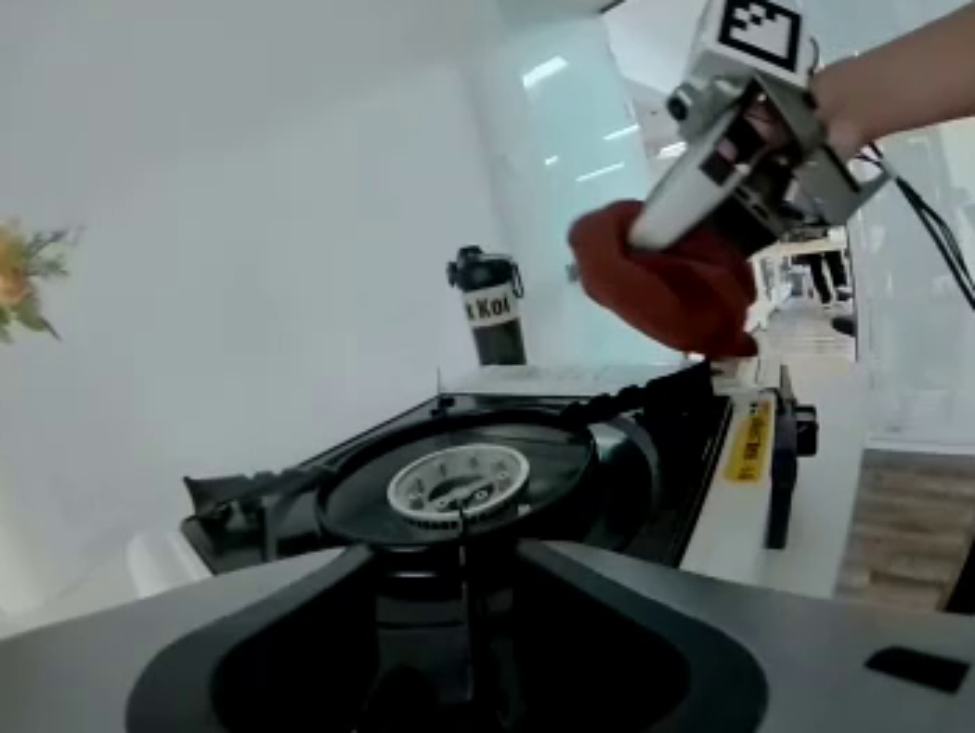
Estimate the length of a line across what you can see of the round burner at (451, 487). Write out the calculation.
Real span ≈ 5.5 cm
Endpoints: (404, 514), (515, 451)
Apparent span = √((515 - 404)² + (514 - 451)²) = 128 px
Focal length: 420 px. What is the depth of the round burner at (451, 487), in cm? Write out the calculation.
Distance = focal length × real span / apparent span = 420 × 5.5 / 128 = 18.0 cm
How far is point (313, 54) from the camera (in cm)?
102.6
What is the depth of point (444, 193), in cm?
127.3
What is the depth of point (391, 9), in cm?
115.9
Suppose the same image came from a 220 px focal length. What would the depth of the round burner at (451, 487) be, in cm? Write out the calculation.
Distance = focal length × real span / apparent span = 220 × 5.5 / 128 = 9.5 cm
